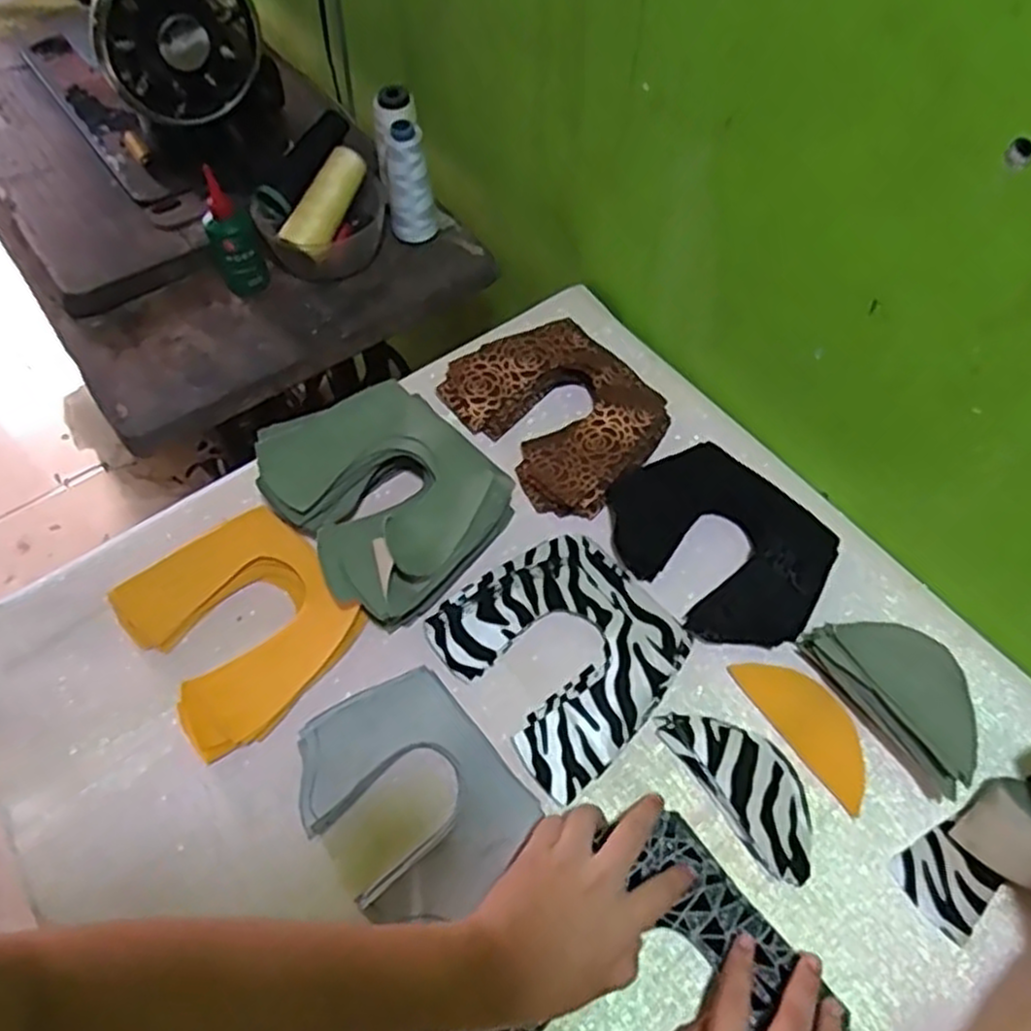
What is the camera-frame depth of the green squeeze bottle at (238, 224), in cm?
70.0
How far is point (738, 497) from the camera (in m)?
0.551
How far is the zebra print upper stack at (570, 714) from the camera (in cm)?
53.7
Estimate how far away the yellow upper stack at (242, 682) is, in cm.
54.4
